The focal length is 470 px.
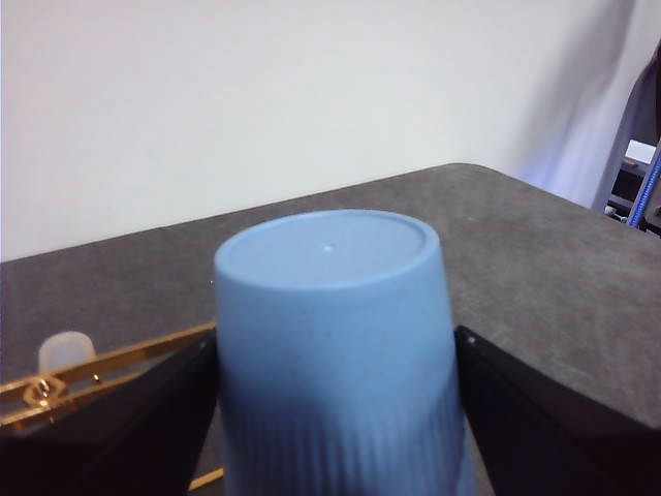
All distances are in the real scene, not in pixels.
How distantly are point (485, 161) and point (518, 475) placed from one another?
849 mm

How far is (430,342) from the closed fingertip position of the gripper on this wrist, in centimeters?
3.3

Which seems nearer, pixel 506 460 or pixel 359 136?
pixel 506 460

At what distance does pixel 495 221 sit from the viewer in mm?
641

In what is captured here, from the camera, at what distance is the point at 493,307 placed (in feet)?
1.55

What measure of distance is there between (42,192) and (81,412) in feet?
1.57

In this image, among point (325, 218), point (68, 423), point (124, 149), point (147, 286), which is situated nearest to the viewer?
point (68, 423)

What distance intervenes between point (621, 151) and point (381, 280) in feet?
4.34

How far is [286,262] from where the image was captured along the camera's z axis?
0.344 ft

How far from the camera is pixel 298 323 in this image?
0.10 m

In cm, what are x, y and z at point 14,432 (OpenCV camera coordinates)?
(-8.7, 4.9, 12.6)

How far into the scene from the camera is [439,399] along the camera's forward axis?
0.11 meters

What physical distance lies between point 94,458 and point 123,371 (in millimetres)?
81

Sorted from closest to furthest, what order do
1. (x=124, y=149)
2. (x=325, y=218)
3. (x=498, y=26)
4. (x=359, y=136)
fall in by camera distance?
1. (x=325, y=218)
2. (x=124, y=149)
3. (x=359, y=136)
4. (x=498, y=26)

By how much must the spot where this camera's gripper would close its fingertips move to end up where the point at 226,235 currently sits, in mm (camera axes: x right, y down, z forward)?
(-134, -43, 431)

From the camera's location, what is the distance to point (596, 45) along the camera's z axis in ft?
3.04

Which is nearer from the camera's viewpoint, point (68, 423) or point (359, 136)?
point (68, 423)

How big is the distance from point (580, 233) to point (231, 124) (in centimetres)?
47.4

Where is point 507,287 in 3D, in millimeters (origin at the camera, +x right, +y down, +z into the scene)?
(182, 42, 505)

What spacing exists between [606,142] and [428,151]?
0.62m

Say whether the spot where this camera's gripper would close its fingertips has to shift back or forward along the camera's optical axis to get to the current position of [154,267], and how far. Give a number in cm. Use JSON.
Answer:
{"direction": "forward", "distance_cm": 36.4}

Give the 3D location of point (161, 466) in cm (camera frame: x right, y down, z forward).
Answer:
(-3.6, 4.4, 9.6)

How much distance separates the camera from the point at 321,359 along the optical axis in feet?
0.32

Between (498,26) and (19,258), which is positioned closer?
(19,258)

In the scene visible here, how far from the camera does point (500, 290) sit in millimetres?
500

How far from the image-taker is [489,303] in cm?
47.9

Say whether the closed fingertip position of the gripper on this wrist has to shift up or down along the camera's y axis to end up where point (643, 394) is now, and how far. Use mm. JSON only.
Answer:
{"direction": "down", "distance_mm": 92}
